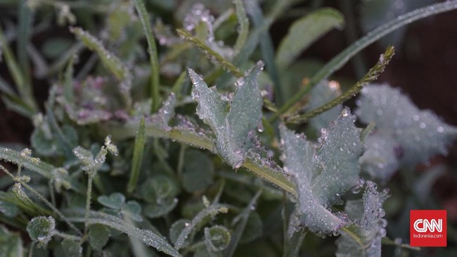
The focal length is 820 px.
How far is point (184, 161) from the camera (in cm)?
29.9
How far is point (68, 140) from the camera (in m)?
0.294
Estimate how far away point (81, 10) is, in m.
0.357
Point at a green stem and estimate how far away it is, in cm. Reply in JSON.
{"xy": [202, 144], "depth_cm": 25.7}
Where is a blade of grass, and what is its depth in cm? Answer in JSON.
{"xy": [351, 91], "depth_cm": 26.3}
